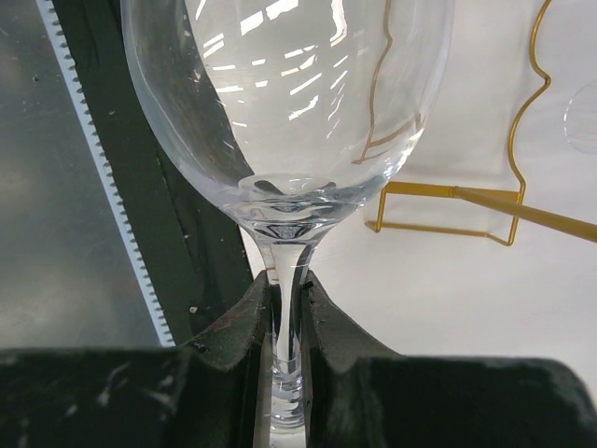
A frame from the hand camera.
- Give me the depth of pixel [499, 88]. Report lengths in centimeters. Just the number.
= 39.5
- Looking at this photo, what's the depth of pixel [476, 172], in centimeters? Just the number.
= 41.6
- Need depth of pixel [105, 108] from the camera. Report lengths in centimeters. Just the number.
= 37.4
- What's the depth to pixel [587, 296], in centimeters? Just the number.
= 46.1
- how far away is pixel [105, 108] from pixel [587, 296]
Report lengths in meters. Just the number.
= 0.612
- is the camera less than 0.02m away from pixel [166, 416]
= no
